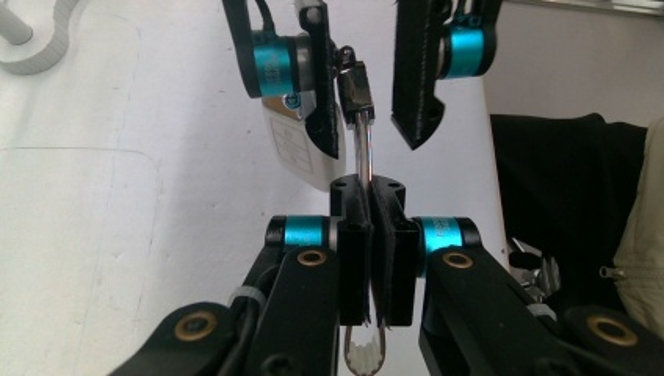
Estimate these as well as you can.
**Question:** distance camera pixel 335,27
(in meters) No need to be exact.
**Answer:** Pixel 335,27 sits about 0.31 meters away.

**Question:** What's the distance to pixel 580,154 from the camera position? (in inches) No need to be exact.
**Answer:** 15 inches or so.

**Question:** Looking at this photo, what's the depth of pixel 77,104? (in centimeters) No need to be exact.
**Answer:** Roughly 28 centimeters from the viewpoint.

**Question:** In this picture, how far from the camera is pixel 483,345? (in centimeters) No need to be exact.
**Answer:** Looks like 5 centimeters.

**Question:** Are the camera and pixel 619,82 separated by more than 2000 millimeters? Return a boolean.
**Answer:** False

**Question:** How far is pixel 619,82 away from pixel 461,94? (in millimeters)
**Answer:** Estimated: 1234 millimeters.

